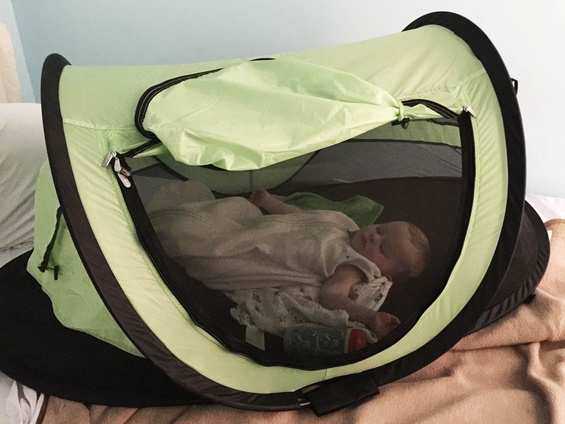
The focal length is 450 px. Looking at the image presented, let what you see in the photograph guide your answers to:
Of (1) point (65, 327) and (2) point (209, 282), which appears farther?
(1) point (65, 327)

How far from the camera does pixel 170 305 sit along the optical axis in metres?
0.80

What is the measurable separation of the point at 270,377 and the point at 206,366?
5.4 inches

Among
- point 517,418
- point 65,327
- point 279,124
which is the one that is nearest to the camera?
point 279,124

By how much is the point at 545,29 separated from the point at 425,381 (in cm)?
110

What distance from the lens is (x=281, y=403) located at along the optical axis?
0.88m

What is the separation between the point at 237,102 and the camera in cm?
75

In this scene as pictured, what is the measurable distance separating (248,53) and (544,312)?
3.54 feet

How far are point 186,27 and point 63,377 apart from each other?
40.1 inches

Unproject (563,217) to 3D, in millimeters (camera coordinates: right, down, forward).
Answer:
(862, 17, 1386)

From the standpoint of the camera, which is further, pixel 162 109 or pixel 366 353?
pixel 366 353

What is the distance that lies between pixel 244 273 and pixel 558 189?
132 centimetres

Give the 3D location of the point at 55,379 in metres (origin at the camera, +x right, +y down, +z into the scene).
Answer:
(-0.45, 0.33, 0.90)

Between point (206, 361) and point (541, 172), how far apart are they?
1.33 meters

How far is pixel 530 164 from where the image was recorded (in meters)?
1.57

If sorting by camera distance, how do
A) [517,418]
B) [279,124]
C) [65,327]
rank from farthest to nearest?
[65,327], [517,418], [279,124]

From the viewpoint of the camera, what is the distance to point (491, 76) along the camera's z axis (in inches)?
32.2

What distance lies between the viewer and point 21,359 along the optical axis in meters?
0.92

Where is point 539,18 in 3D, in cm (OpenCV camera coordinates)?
(76, -57, 133)

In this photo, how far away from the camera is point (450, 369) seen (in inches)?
37.3

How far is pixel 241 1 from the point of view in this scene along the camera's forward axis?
1.34 metres

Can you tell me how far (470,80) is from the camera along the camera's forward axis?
84 centimetres
